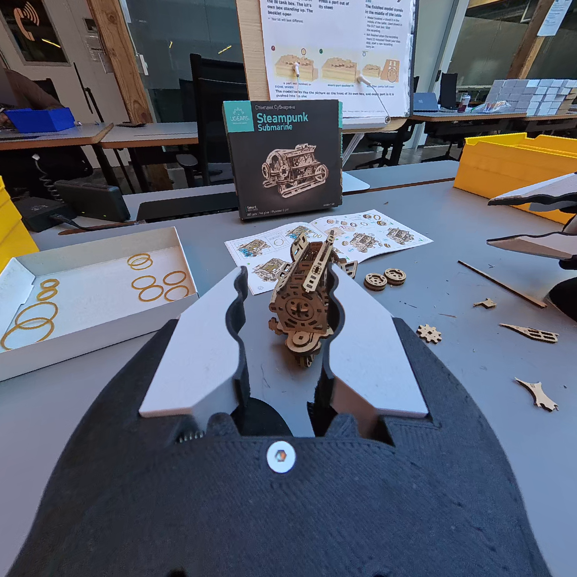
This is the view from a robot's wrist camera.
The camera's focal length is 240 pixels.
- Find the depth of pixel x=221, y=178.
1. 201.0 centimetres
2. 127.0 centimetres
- 2
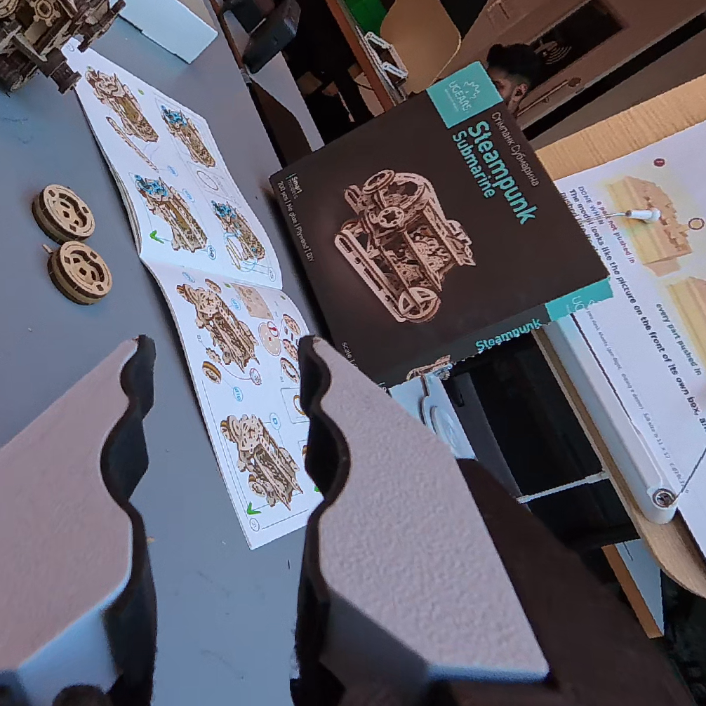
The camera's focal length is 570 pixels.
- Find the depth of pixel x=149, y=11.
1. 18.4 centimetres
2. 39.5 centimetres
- 2
